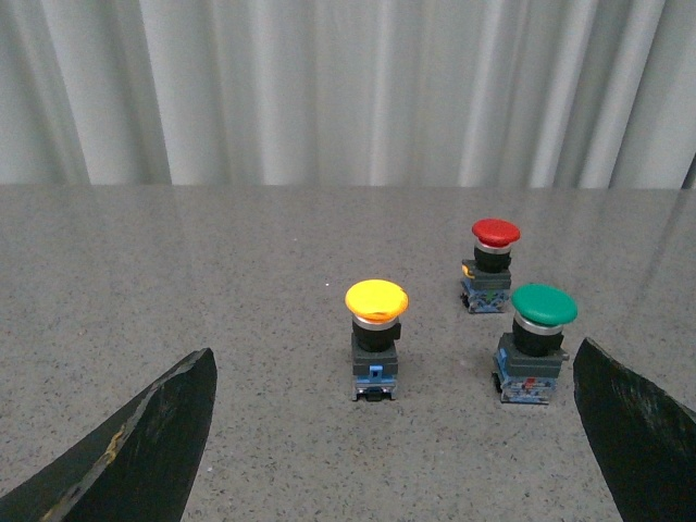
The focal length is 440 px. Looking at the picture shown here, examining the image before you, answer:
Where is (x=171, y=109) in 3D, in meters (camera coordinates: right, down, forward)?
(-0.251, -0.225, 0.613)

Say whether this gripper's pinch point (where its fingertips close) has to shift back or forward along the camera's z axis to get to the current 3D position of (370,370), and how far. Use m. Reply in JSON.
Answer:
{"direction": "forward", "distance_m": 0.170}

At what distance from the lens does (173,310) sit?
380 mm

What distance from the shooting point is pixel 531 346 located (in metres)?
0.26

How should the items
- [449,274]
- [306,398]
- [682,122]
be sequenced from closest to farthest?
1. [306,398]
2. [449,274]
3. [682,122]

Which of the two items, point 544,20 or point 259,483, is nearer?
point 259,483

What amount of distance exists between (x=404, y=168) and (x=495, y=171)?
0.14 m

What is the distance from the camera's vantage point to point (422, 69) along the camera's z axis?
60.3 cm

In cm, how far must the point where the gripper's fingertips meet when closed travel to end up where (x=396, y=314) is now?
15.7

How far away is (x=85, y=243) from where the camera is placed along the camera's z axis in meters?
0.50

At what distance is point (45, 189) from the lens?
0.67 metres

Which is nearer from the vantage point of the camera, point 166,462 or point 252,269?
point 166,462

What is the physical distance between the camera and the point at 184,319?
369 mm

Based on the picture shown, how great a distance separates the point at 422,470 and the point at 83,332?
28.7 cm

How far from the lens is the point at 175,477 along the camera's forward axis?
8.1 cm

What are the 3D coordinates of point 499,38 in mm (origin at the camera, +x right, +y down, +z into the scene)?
(201, -302, 568)

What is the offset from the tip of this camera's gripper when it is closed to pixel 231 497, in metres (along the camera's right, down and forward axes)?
(-0.072, 0.104, 0.127)

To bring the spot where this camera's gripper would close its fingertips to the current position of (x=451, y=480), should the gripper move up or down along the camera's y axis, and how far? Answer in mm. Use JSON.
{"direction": "down", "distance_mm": 99}

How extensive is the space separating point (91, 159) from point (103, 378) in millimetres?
473

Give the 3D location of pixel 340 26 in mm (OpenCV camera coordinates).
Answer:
(-9, -325, 581)

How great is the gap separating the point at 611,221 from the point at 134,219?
0.63 m

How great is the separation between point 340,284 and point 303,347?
0.319ft

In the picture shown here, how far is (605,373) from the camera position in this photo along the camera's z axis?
87 mm

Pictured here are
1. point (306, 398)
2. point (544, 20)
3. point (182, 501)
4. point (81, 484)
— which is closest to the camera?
point (81, 484)

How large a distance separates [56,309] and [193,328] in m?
0.14

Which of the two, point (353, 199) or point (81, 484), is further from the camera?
point (353, 199)

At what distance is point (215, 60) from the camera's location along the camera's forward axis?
0.61 metres
